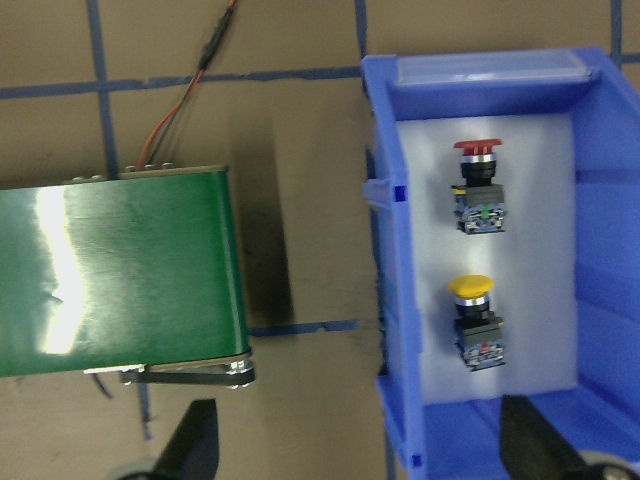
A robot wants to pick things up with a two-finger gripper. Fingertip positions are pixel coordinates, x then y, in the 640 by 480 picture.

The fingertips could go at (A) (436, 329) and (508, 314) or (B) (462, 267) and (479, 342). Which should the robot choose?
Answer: A

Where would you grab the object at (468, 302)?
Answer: [[441, 330], [504, 315]]

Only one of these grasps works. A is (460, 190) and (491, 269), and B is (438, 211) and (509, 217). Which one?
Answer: B

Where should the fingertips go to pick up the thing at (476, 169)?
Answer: [[431, 186], [507, 189]]

